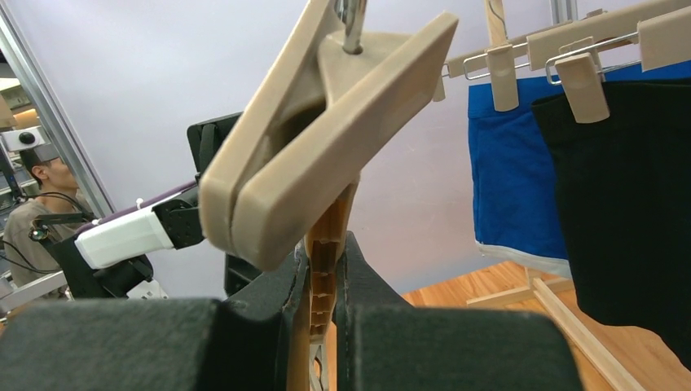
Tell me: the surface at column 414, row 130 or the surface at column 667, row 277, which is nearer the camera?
The surface at column 667, row 277.
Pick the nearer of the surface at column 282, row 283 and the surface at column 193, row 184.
The surface at column 282, row 283.
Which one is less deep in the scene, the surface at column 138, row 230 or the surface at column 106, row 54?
The surface at column 138, row 230.
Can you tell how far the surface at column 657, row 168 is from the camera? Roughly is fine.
~23 centimetres.
